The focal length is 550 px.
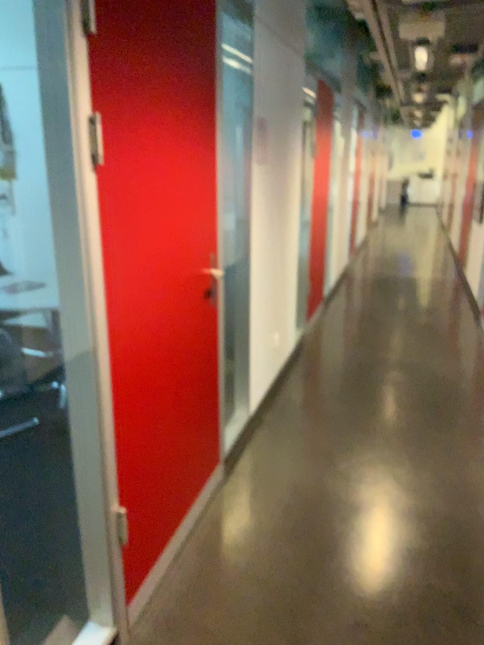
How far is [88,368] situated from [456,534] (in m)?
1.73

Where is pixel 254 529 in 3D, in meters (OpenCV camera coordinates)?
(0.06, 0.90, 2.30)

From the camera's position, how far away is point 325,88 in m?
4.80

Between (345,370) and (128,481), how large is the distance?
243 cm

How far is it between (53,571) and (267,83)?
8.54 ft

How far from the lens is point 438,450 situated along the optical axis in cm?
293

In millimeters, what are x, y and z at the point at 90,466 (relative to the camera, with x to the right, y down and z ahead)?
(-434, 436, 1578)

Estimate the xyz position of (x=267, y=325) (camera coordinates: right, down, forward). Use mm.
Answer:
(164, 60, 3414)

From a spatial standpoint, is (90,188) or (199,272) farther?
(199,272)

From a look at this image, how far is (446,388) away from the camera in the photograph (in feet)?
12.1

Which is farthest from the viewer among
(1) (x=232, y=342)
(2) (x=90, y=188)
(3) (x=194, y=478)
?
(1) (x=232, y=342)

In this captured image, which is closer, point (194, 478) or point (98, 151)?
point (98, 151)

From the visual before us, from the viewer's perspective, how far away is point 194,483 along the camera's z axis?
229cm

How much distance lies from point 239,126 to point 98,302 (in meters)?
1.53

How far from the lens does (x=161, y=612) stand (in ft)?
6.08

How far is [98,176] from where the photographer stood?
1.41 metres

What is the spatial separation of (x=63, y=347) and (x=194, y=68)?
1.11 meters

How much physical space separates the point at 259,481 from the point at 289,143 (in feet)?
6.56

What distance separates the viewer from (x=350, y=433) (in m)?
3.08

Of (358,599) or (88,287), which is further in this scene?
(358,599)

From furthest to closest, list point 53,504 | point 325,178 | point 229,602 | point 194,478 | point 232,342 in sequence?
1. point 325,178
2. point 232,342
3. point 53,504
4. point 194,478
5. point 229,602

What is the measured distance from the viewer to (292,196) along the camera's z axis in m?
3.57

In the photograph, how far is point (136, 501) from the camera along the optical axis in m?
1.77
